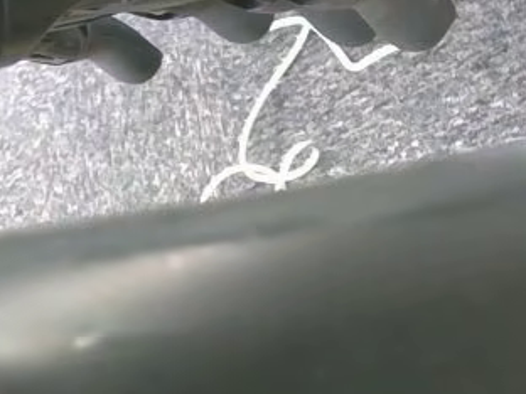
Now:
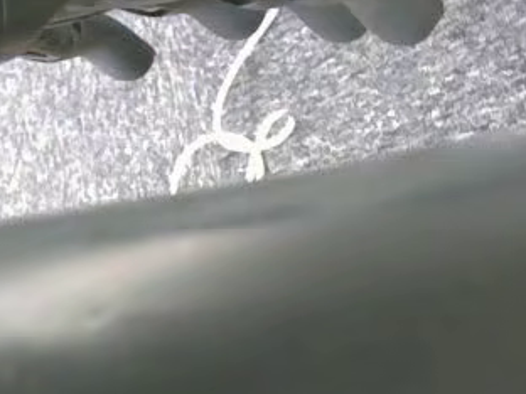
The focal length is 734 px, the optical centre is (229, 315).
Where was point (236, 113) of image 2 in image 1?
[262, 145]
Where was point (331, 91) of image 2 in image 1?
[355, 123]
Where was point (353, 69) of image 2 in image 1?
[377, 101]
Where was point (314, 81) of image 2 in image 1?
[338, 113]
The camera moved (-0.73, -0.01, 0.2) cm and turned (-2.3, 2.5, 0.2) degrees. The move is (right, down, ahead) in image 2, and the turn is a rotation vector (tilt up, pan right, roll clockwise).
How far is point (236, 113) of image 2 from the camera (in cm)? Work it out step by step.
Match in image 1: (262, 145)
Lens distortion: small
Without the rotation = (262, 145) rotated by (2.3, -2.5, -0.2) degrees = (229, 114)
Disparity in x = 229 - 236 = -7 px, too small to triangulate
Depth ≈ 70.2 cm
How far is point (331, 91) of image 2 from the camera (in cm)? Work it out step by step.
Match in image 1: (355, 123)
Lens distortion: small
Without the rotation = (355, 123) rotated by (2.3, -2.5, -0.2) degrees = (323, 92)
Disparity in x = 323 - 331 = -8 px, too small to triangulate
Depth ≈ 63.9 cm
